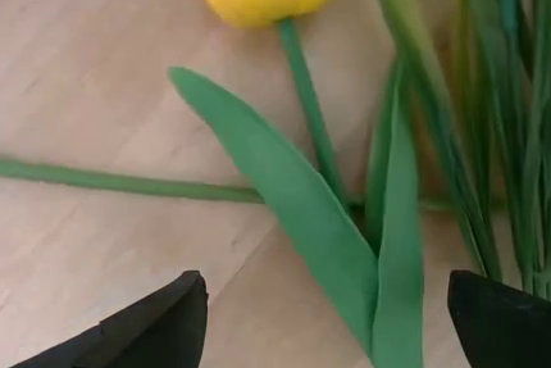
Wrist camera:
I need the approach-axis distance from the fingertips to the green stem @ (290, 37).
That'd be 2.2 cm.

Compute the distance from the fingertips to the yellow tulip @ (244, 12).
roughly 7.2 cm

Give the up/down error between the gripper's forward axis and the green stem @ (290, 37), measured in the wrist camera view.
6.4 cm up.

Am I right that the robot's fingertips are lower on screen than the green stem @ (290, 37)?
Yes.

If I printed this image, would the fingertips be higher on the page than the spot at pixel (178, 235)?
No.

